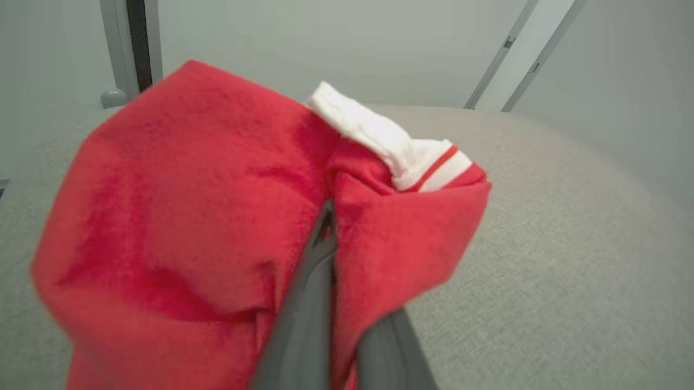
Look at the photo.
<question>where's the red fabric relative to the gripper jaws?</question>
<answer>The red fabric is held between the gripper jaws.</answer>
<question>For the spot at pixel column 497, row 294 and the spot at pixel column 524, row 192, whose distance to the camera is larger?</question>
<answer>spot at pixel column 524, row 192</answer>
<question>Compare the point at pixel column 542, row 217 with the spot at pixel column 482, row 344: which one is closer to the camera?</question>
<answer>spot at pixel column 482, row 344</answer>
<question>Is the spot at pixel column 236, row 41 nearer to the camera than the spot at pixel column 51, row 153, or the other way round?</question>
<answer>spot at pixel column 51, row 153</answer>
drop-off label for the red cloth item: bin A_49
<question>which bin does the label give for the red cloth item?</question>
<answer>bin A_49</answer>
<question>What's the distance to the spot at pixel column 68, row 74 from the camera position in inches?</question>
<answer>15.1</answer>
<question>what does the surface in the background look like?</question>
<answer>grey, speckled surface</answer>
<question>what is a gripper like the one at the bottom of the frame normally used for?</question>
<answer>It's used for grasping and moving objects.</answer>
